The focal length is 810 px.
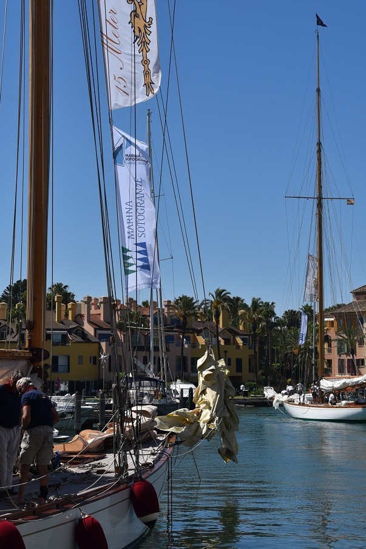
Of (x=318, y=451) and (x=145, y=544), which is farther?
(x=318, y=451)

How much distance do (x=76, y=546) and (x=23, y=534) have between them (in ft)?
5.35

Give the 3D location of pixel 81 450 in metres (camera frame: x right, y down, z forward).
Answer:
(-1.89, 3.27, 15.15)

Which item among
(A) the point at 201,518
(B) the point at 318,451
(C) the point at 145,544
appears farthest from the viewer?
(B) the point at 318,451

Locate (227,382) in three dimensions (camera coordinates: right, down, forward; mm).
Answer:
(809, 1968, 14760)

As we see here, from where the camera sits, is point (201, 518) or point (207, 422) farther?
point (201, 518)

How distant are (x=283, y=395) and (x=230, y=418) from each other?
5624 centimetres

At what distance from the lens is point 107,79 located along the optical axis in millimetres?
17118

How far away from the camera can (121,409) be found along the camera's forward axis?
45.4 feet

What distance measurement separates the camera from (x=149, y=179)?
1474 inches

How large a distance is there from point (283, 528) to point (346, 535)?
1390 millimetres

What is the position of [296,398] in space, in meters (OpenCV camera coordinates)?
(8.96, 9.81, 63.81)

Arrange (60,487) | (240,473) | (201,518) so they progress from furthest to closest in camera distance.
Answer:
(240,473) > (201,518) > (60,487)

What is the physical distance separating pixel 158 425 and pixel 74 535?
346 centimetres

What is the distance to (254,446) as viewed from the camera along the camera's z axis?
39.0 m

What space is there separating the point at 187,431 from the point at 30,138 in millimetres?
5873

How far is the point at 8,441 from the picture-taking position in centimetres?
1155

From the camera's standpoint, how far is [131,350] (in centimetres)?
1470

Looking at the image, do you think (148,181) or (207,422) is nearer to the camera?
(207,422)

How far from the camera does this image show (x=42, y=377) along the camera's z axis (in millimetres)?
13536

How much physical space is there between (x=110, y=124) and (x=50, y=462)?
6957mm

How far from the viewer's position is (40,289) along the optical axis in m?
14.1

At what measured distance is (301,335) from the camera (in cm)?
6910
